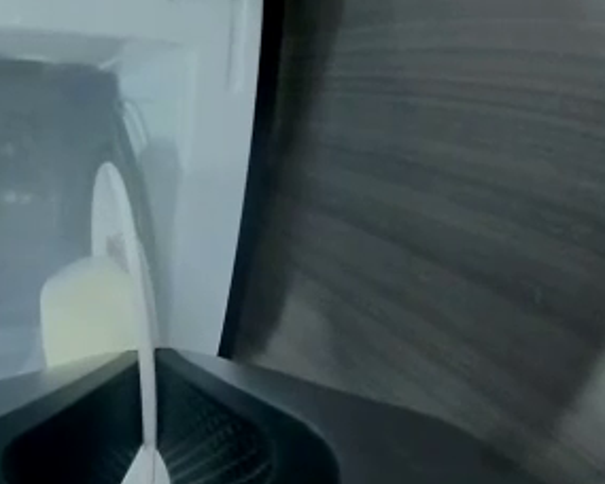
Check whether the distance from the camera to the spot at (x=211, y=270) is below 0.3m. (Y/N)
Y
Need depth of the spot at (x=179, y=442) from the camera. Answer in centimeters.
9.1
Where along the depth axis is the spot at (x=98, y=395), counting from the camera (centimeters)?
7.2
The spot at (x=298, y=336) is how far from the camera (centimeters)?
14.3
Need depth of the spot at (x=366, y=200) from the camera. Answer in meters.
0.116
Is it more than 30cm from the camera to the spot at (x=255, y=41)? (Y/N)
N
